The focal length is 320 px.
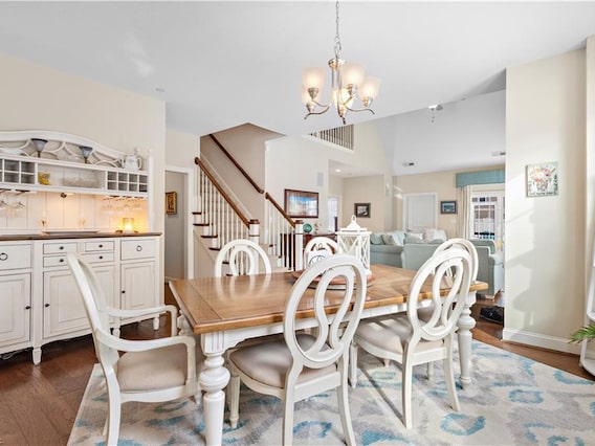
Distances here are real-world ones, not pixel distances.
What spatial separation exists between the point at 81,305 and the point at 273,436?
2155 mm

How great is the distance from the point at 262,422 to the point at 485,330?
8.65 ft

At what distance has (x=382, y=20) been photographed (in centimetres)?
223

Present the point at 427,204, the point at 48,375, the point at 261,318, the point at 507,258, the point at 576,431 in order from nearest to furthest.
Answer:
the point at 261,318, the point at 576,431, the point at 48,375, the point at 507,258, the point at 427,204

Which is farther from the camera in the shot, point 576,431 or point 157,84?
point 157,84

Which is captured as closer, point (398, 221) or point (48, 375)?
point (48, 375)

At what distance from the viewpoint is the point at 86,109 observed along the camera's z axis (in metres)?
3.22

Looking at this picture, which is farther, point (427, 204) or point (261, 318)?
point (427, 204)

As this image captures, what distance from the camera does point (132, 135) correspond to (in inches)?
141

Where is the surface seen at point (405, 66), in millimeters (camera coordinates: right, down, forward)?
(991, -1429, 2863)

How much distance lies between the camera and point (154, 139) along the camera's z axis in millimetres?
3772

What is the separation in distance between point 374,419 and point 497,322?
2.49 m

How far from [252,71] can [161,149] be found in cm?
157

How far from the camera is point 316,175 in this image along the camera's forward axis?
271 inches

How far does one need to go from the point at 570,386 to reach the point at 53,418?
3.25 m

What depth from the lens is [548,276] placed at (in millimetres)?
2768

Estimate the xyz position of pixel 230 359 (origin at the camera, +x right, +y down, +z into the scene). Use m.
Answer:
(-0.35, 0.71, 1.65)

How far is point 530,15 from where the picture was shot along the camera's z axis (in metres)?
2.16

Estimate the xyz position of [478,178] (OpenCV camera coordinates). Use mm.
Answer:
(4984, -1226, 8619)

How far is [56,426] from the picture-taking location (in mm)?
1750

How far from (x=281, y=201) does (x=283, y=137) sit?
4.00ft

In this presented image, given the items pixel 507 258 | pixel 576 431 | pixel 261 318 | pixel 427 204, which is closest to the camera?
pixel 261 318

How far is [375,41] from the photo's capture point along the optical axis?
2482 mm
